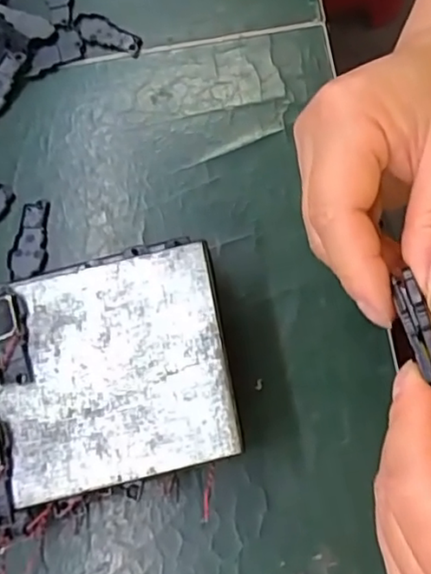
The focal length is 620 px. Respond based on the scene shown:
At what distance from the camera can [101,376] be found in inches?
9.49

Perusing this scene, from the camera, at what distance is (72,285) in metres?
0.251

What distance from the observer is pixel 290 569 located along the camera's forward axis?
25.1 cm

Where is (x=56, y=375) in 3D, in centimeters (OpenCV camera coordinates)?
(-5.6, 3.0, 24.5)

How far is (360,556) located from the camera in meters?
0.247

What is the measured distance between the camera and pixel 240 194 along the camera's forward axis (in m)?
0.290

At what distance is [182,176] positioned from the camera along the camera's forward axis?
29.6cm

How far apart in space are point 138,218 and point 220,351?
0.302 ft

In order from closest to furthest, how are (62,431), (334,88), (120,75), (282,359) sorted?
(334,88)
(62,431)
(282,359)
(120,75)

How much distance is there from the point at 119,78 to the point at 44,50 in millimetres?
44

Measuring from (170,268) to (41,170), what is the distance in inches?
4.21

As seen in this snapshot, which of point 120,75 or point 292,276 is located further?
point 120,75

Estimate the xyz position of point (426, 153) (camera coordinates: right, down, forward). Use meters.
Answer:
(0.071, -0.045, 0.196)

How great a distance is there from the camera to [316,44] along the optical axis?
0.989ft

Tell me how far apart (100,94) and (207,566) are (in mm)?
219

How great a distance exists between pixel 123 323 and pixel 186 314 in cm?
2.4

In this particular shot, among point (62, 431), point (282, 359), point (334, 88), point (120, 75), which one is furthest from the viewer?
point (120, 75)

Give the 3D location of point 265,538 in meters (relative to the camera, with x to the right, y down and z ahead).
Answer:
(0.021, 0.095, 0.255)

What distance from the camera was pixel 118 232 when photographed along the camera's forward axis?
29.7 cm

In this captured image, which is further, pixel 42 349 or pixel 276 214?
pixel 276 214

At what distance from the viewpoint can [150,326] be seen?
242mm

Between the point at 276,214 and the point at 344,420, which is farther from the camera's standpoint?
the point at 276,214

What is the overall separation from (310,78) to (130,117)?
0.092m
